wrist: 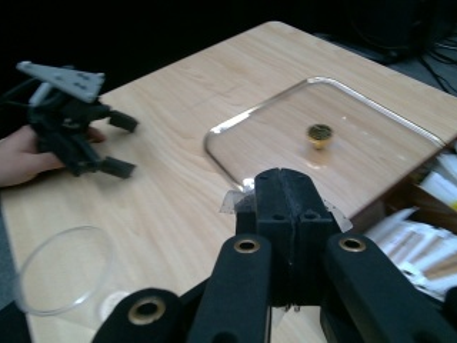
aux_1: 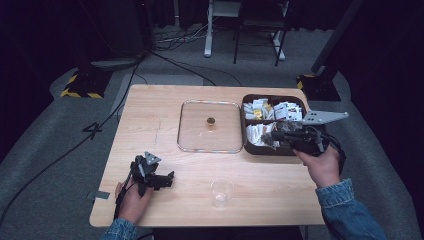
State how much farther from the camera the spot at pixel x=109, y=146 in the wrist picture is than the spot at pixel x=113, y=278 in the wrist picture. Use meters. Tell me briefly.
Roughly 0.143 m.
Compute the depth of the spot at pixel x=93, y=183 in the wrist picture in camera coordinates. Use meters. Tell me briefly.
I'd estimate 0.426 m.
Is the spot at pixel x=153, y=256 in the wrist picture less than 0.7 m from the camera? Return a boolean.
True
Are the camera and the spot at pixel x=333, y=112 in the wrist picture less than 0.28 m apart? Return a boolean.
False
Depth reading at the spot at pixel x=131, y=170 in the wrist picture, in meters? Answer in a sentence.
The camera is 0.408 m from the spot at pixel x=131, y=170 in the wrist picture.
